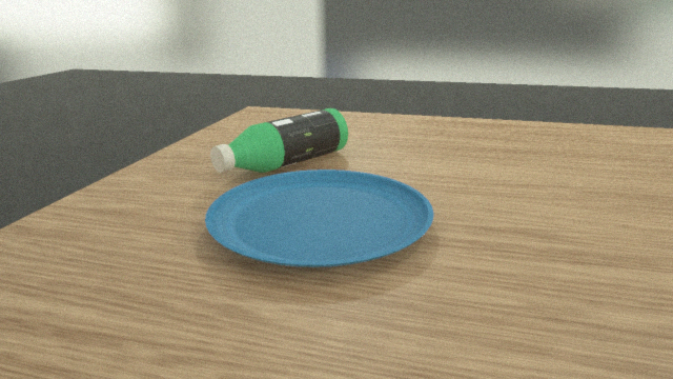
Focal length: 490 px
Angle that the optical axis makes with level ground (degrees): 22
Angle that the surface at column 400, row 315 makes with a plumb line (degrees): 90
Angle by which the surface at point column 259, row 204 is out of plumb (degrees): 88
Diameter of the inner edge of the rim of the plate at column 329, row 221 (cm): 19.9
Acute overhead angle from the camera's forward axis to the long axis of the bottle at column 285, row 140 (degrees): 47
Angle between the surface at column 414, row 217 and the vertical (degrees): 67
